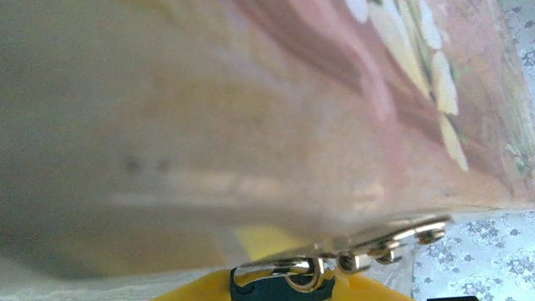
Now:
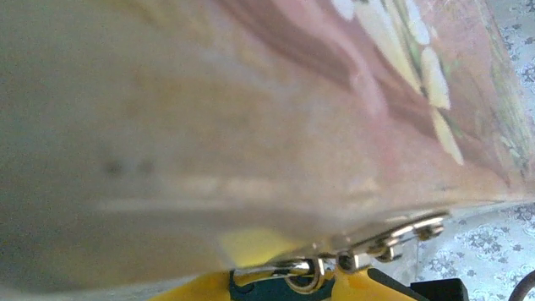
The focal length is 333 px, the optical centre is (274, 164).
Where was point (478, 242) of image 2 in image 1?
[476, 227]
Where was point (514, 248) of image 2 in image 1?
[511, 232]
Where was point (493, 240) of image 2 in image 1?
[490, 225]
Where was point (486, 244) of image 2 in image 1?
[483, 229]
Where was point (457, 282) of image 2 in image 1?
moved
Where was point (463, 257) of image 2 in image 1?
[461, 242]
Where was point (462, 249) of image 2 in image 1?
[460, 235]
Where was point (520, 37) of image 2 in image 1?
[520, 20]
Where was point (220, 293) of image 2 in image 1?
on the gripper
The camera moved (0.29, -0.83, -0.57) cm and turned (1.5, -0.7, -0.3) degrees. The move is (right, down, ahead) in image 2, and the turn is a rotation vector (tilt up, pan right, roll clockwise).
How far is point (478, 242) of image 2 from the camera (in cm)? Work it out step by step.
Same point in image 1: (476, 227)
Lens distortion: small
With the camera's turn undone = (476, 227) rotated by (-1.5, 0.7, 0.3) degrees = (482, 238)
Disparity in x = 482 - 478 = 4 px, too small to triangulate
Estimated depth ≈ 58.3 cm
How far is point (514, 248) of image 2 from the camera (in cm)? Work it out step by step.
Same point in image 1: (511, 232)
Lens distortion: small
With the camera's turn undone = (511, 232) rotated by (-1.5, 0.7, 0.3) degrees = (518, 243)
Disparity in y = 243 - 248 = -5 px, too small to triangulate
Estimated depth ≈ 55.2 cm
